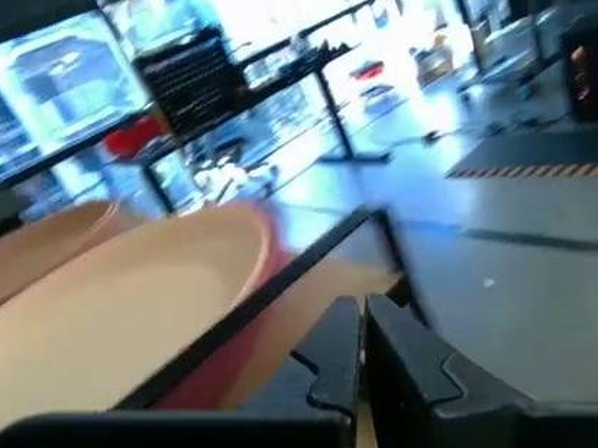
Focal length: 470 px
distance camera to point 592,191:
6.4 feet
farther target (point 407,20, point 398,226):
point 407,20
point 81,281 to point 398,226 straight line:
7.2 feet
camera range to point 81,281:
0.9 feet
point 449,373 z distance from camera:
0.2 feet
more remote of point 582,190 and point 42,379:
point 582,190
